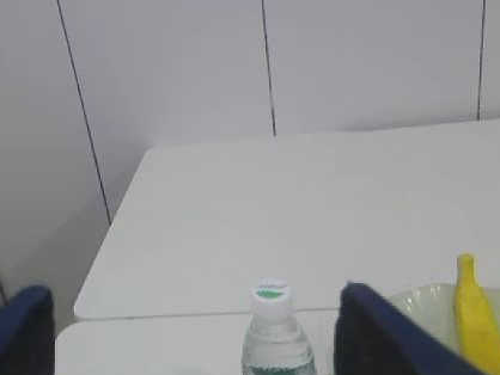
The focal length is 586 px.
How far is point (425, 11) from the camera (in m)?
1.092
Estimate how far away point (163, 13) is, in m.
1.145
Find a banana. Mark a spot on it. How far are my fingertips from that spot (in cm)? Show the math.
Where the fingertips would meet: at (193, 325), depth ≈ 12.0 cm
Banana: at (484, 317), depth ≈ 57.9 cm
Ahead = object depth - fingertip depth = 57.9 - 12.0 = 45.9 cm
Right of the fingertips ≈ 29.2 cm
Down from the fingertips ≈ 11.1 cm
Total distance = sqrt(ahead^2 + right^2 + down^2) = sqrt(45.9^2 + 29.2^2 + 11.1^2) = 55.5 cm
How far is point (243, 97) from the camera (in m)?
1.204
